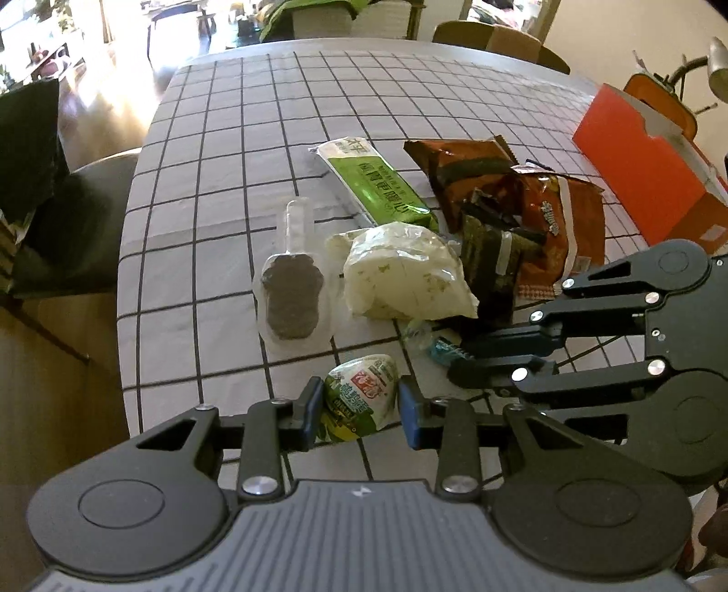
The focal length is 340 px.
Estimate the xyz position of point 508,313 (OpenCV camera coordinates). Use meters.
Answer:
(0.086, 0.006, 0.187)

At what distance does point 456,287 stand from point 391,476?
0.103m

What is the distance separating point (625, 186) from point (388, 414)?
1.343ft

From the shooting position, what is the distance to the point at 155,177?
0.240m

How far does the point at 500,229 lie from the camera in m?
0.188

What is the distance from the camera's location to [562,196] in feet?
0.705

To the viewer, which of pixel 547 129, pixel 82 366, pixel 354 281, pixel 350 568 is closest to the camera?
pixel 350 568

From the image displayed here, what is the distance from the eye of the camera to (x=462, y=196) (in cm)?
22.7

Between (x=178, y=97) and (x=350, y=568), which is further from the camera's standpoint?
(x=178, y=97)

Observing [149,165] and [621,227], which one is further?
[621,227]

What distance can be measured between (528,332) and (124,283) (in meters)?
0.246

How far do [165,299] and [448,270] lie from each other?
0.170 meters

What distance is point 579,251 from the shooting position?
21.9cm

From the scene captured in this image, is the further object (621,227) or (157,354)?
(621,227)

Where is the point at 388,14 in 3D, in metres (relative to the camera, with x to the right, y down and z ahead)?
(0.156, -1.619, 1.396)

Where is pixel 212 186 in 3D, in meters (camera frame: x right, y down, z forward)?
(-0.117, -0.092, 0.239)

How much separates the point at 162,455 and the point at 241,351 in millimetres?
120

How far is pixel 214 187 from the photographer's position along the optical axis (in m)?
0.239

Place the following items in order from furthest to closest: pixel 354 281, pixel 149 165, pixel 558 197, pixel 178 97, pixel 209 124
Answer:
pixel 178 97, pixel 209 124, pixel 149 165, pixel 558 197, pixel 354 281

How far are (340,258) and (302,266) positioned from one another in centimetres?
2.9

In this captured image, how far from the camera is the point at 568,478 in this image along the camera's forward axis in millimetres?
53

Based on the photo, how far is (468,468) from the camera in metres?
0.064

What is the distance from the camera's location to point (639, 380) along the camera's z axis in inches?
3.59
